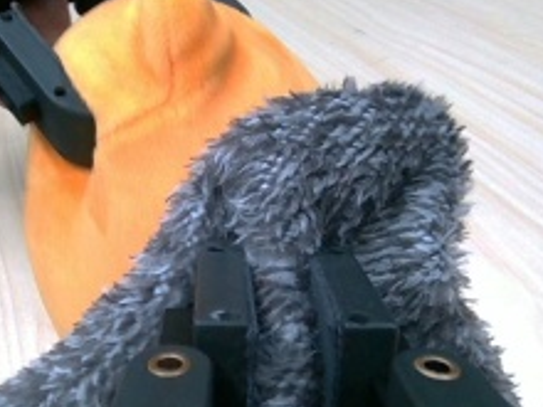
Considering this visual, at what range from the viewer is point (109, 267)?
0.133 metres

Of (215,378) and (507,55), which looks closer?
(215,378)

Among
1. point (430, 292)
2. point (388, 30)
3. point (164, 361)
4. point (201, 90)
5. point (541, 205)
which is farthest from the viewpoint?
point (388, 30)

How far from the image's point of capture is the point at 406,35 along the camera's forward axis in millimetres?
402

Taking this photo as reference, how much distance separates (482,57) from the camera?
37.3 centimetres

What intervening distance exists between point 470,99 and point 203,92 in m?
0.244

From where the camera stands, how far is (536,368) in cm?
20.4

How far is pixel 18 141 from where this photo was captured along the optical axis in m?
0.336

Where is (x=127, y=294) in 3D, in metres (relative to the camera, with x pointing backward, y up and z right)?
(-0.086, -0.015, -0.024)

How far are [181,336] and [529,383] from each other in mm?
169

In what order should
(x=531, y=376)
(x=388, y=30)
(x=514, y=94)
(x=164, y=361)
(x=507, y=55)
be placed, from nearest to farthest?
(x=164, y=361) → (x=531, y=376) → (x=514, y=94) → (x=507, y=55) → (x=388, y=30)

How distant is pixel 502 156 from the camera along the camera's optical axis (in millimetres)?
296

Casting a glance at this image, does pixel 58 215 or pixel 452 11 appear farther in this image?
pixel 452 11

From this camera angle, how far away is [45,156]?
14.5cm

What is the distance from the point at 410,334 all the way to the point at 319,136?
0.036 meters

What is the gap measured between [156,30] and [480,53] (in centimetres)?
29.4

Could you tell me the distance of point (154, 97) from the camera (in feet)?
0.457

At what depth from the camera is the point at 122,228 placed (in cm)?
13.1

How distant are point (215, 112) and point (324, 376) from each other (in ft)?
0.249

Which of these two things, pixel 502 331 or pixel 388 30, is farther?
pixel 388 30

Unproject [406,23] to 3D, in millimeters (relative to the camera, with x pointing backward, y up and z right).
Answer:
(-417, 132, 98)

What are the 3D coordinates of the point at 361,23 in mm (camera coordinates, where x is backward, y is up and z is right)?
(-423, 135, 66)

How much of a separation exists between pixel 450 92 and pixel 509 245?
0.421ft
